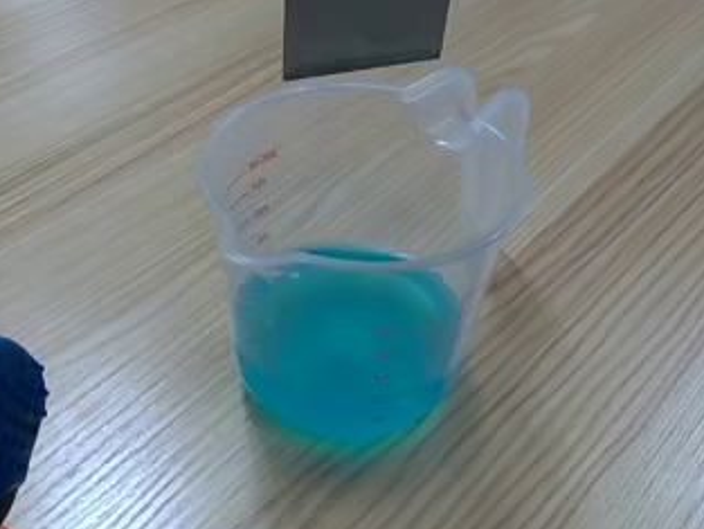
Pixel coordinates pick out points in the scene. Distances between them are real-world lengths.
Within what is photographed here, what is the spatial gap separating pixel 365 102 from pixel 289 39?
7.4cm

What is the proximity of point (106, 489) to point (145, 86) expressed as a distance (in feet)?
0.794

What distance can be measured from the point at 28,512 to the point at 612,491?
182 millimetres

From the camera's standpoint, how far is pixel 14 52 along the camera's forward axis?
467 millimetres

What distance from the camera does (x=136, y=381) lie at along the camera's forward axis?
0.990ft

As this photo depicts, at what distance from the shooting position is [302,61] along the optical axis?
8.81 inches

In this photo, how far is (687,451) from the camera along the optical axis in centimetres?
29.4

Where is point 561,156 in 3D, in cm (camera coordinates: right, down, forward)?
(9.8, -5.0, 42.5)

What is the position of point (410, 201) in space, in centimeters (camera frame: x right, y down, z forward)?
(2.0, -2.2, 31.3)

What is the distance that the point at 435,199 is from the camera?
30.7cm

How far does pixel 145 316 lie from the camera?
0.325 m

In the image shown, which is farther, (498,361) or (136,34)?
(136,34)

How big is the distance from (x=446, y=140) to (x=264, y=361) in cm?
9.3

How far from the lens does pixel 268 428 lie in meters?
0.290

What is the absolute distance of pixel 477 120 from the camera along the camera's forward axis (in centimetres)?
27.9

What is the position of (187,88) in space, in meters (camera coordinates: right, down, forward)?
(-0.082, -0.087, 0.449)

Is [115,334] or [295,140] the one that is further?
[115,334]

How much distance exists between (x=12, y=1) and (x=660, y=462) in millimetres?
428

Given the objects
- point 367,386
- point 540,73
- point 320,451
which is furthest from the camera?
point 540,73

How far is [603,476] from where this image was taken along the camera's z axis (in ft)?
0.931

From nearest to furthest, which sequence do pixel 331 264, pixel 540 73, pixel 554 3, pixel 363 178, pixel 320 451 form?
pixel 331 264
pixel 320 451
pixel 363 178
pixel 540 73
pixel 554 3

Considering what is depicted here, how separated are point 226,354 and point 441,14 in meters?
0.145

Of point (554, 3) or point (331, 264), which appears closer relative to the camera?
point (331, 264)
